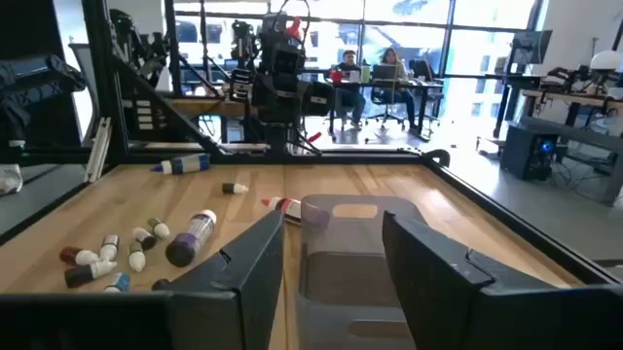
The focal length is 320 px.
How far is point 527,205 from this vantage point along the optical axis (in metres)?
2.689

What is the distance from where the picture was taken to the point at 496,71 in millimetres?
4209

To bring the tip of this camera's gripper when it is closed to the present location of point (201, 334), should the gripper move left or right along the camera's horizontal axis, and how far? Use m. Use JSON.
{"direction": "left", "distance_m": 0.025}

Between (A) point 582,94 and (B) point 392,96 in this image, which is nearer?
(A) point 582,94

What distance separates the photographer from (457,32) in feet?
13.657

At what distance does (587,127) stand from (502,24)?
5.938 feet

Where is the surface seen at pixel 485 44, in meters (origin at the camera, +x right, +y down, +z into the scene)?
(2.339, -1.731, 4.210)

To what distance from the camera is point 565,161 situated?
3.397 meters

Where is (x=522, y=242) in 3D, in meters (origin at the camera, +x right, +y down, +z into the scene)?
(0.310, 0.102, 0.460)

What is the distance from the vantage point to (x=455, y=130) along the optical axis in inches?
175.27

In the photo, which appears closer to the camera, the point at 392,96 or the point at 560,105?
the point at 560,105

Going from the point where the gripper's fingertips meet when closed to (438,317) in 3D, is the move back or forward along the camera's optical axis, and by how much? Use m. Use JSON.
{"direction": "back", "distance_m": 0.037}

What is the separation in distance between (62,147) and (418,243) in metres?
0.888

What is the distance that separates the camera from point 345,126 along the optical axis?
14.604 feet

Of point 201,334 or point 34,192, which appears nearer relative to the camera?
point 201,334

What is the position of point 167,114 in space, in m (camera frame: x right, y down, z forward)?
(-0.314, -0.130, 0.695)

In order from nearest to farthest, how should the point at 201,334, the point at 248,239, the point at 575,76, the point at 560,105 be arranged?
the point at 201,334 < the point at 248,239 < the point at 575,76 < the point at 560,105

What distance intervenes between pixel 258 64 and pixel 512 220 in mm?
513

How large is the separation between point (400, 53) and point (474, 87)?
1157mm

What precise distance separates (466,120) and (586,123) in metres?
1.379

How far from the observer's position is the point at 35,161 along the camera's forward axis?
2.282 ft

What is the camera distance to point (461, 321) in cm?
6.4

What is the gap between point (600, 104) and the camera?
2621mm

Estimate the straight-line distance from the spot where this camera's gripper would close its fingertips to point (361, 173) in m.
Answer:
0.623

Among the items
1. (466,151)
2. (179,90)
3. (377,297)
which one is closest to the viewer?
(377,297)

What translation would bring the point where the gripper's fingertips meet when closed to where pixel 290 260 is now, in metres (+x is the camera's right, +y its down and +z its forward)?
(-0.036, 0.092, 0.296)

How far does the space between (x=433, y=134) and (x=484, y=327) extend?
4738mm
